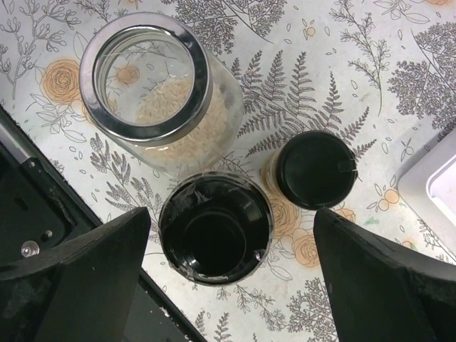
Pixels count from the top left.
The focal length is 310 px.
The distance from the fingertips to the jar at (162, 92) is 14.5 centimeters.
